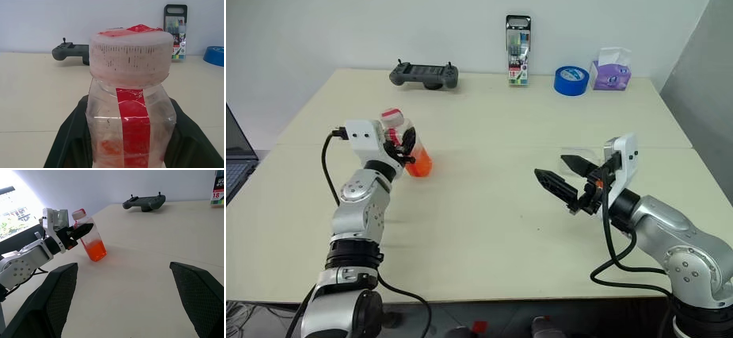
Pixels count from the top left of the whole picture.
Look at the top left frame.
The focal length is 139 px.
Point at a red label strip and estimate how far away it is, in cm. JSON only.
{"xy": [133, 129], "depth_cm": 5.8}
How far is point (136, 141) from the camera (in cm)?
6.0
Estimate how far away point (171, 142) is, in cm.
6.5
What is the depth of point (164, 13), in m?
0.48
